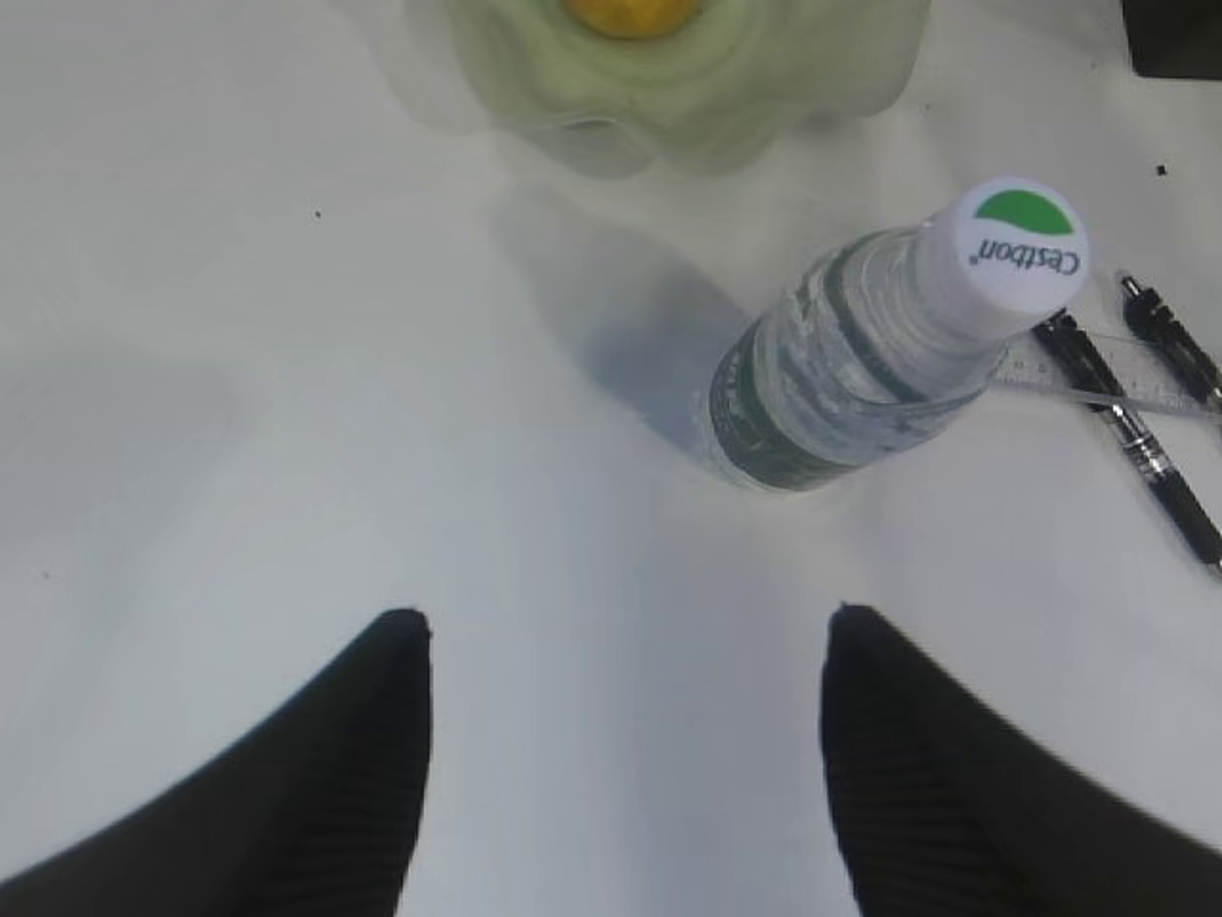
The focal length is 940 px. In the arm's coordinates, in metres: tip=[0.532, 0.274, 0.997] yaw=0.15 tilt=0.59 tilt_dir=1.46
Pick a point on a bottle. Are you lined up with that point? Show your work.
Bottle: at (888, 339)
Where the gripper would land: (515, 638)
Gap right in the image ≈ 0.078 m
Gap up in the image ≈ 0.074 m
Image right, in the arm's axes = (cos(yaw), sin(yaw)) = (cos(0.15), sin(0.15)) = (0.989, 0.149)
Image up, in the arm's axes = (-sin(yaw), cos(yaw)) = (-0.149, 0.989)
Move = gap right · image right + gap up · image up = 0.078 · (0.989, 0.149) + 0.074 · (-0.149, 0.989) = (0.066, 0.085) m
Goal = tip + move = (0.532, 0.274) + (0.066, 0.085) = (0.598, 0.359) m
Distance to move = √(0.066² + 0.085²) = 0.108 m
Lined up (within 0.02 m)? 0.108 ≥ 0.02, so no
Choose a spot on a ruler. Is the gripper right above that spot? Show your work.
Ruler: at (1028, 371)
Where the gripper would land: (515, 638)
Gap right in the image ≈ 0.203 m
Gap up in the image ≈ 0.108 m
Image right, in the arm's axes = (cos(yaw), sin(yaw)) = (cos(0.15), sin(0.15)) = (0.989, 0.149)
Image up, in the arm's axes = (-sin(yaw), cos(yaw)) = (-0.149, 0.989)
Move = gap right · image right + gap up · image up = 0.203 · (0.989, 0.149) + 0.108 · (-0.149, 0.989) = (0.185, 0.137) m
Goal = tip + move = (0.532, 0.274) + (0.185, 0.137) = (0.717, 0.411) m
Distance to move = √(0.185² + 0.137²) = 0.230 m
Lined up (within 0.02 m)? 0.230 ≥ 0.02, so no
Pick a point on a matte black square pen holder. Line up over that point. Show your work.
Matte black square pen holder: at (1173, 33)
Where the gripper would land: (515, 638)
Gap right in the image ≈ 0.269 m
Gap up in the image ≈ 0.254 m
Image right, in the arm's axes = (cos(yaw), sin(yaw)) = (cos(0.15), sin(0.15)) = (0.989, 0.149)
Image up, in the arm's axes = (-sin(yaw), cos(yaw)) = (-0.149, 0.989)
Move = gap right · image right + gap up · image up = 0.269 · (0.989, 0.149) + 0.254 · (-0.149, 0.989) = (0.228, 0.291) m
Goal = tip + move = (0.532, 0.274) + (0.228, 0.291) = (0.760, 0.565) m
Distance to move = √(0.228² + 0.291²) = 0.370 m
Lined up before the move (within 0.02 m)? 0.370 ≥ 0.02, so no
